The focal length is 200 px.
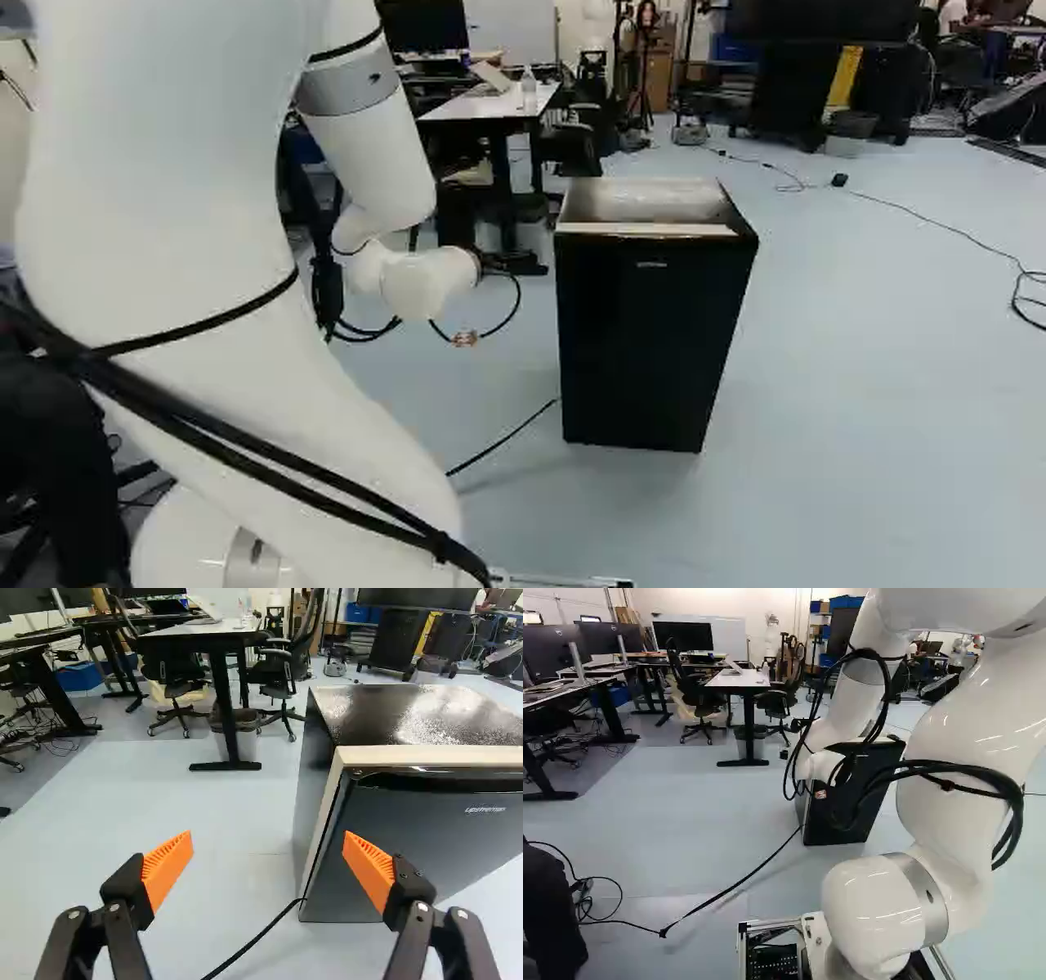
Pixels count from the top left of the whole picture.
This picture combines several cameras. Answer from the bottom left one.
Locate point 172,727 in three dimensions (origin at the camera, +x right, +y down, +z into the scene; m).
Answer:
(-1.051, -0.692, 2.097)

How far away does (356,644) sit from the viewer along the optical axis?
3.930 metres

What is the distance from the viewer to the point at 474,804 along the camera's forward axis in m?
0.298

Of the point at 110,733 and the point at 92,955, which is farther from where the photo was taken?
the point at 110,733

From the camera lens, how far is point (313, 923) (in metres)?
0.814

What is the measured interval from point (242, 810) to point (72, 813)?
3.752 ft

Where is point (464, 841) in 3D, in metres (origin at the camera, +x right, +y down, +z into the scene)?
(0.381, 0.097, 0.373)

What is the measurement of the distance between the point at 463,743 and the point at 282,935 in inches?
33.79

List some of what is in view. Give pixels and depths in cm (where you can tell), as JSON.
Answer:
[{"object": "fridge door", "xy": [433, 842], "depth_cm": 37.6}, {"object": "black cable", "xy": [253, 941]}]

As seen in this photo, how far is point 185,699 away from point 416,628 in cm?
355.5

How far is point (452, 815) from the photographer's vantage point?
12.52 inches

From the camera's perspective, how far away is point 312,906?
662 mm

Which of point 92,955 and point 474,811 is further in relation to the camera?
point 474,811

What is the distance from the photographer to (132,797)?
4.473ft

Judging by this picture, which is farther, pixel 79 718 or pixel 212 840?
pixel 79 718

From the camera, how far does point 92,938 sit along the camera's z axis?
10.0 centimetres

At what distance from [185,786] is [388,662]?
395.1 centimetres

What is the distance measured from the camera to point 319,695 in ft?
1.650
